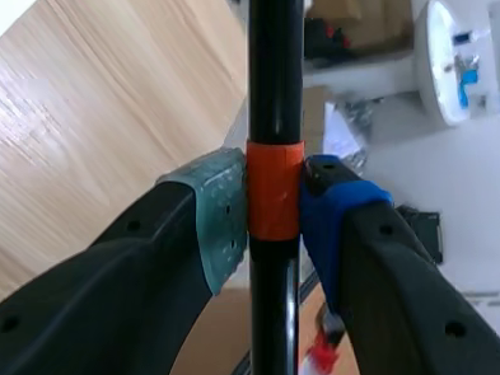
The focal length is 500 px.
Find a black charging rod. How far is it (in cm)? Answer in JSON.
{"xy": [274, 8], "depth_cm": 9.7}
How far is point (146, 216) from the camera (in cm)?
8.6
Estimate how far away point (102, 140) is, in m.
0.420
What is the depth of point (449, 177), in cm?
229.3
